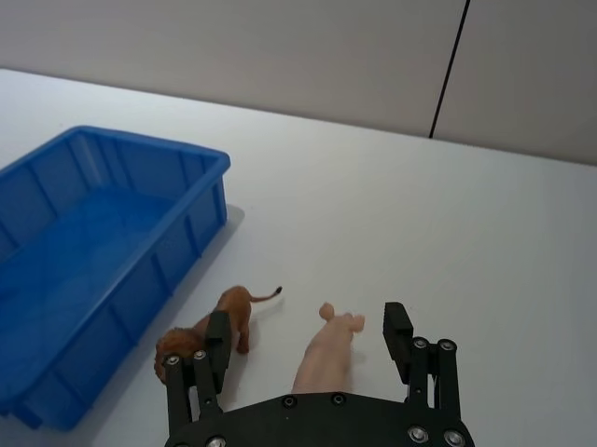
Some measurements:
How far away from the viewer does pixel (184, 333) sit (mm)?
197 mm
Range to the box at pixel (141, 140) (mm)?
355 mm
Is the brown doll at pixel (237, 305) out past 400 mm from the camera? Write 1 for yes and 0 for no.
0
How far off is the brown doll at pixel (237, 305) from the box at pixel (141, 140) (mm)?
210 mm
